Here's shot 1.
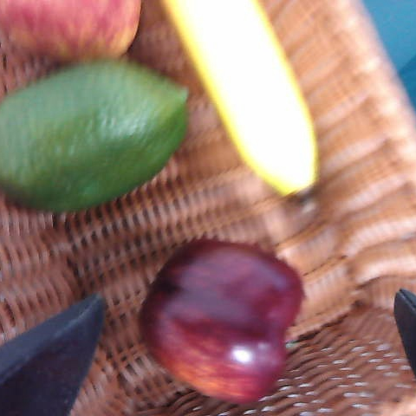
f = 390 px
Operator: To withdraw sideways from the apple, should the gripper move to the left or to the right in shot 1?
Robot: right
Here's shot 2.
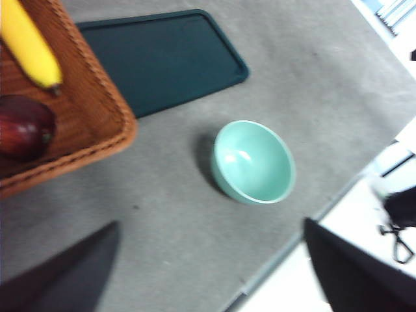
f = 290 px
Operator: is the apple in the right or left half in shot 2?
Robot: left
